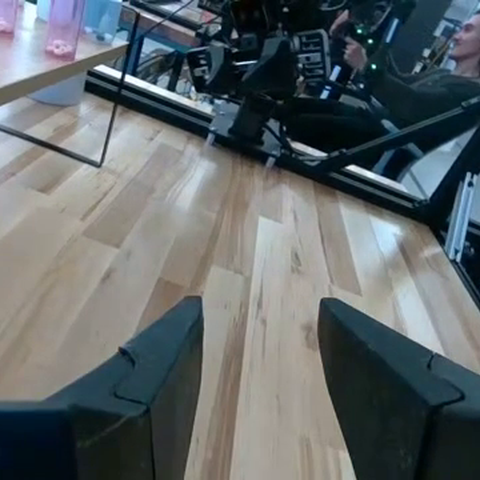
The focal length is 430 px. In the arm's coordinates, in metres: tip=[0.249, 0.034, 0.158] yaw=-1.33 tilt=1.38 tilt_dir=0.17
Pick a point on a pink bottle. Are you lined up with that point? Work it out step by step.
Pink bottle: at (62, 24)
Going straight down, the gripper lands: below the image
Gap right in the image ≈ -0.141 m
Gap up in the image ≈ 0.269 m
Image right, in the arm's axes = (cos(yaw), sin(yaw)) = (cos(-1.33), sin(-1.33)) = (0.238, -0.971)
Image up, in the arm's axes = (-sin(yaw), cos(yaw)) = (0.971, 0.238)
Move = gap right × image right + gap up × image up = -0.141 × (0.238, -0.971) + 0.269 × (0.971, 0.238) = (0.228, 0.201) m
Goal = tip + move = (0.249, 0.034) + (0.228, 0.201) = (0.477, 0.235) m
Length of the move = √(0.228² + 0.201²) = 0.304 m
Lined up (within 0.02 m)? 0.304 ≥ 0.02, so no
